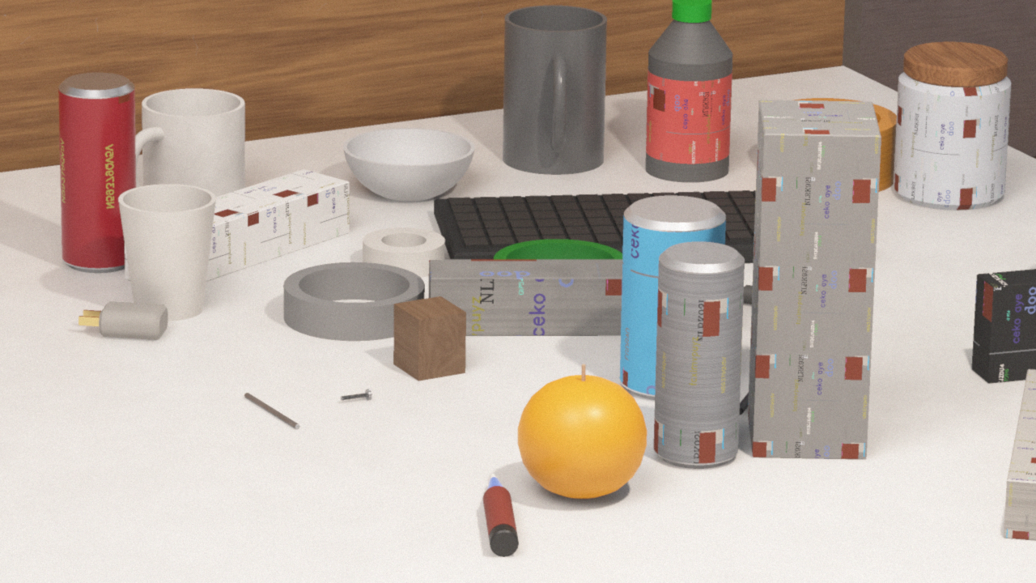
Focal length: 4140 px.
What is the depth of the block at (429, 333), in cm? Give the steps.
Physical span ≈ 5.5 cm
Edge pixels: (429, 298), (429, 379)
Span in the image = 379 - 298 = 81 px
Depth = focal length · physical span / span in the image = 4140 · 5.5 / 81 = 281.1 cm
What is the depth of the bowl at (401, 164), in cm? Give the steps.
Physical span ≈ 9.0 cm
Edge pixels: (348, 164), (469, 164)
Span in the image = 469 - 348 = 121 px
Depth = focal length · physical span / span in the image = 4140 · 9.0 / 121 = 307.9 cm
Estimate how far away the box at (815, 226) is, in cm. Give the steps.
Physical span ≈ 22.3 cm
Edge pixels: (807, 457), (820, 101)
Span in the image = √((820 - 807)² + (457 - 101)²) = 356 px
Depth = focal length · physical span / span in the image = 4140 · 22.3 / 356 = 259.3 cm
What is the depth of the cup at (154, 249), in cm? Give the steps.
Physical span ≈ 5.7 cm
Edge pixels: (125, 246), (208, 256)
Span in the image = √((208 - 125)² + (256 - 246)²) = 84 px
Depth = focal length · physical span / span in the image = 4140 · 5.7 / 84 = 280.9 cm
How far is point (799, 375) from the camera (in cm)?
258.1
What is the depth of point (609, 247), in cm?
291.8
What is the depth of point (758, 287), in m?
2.56
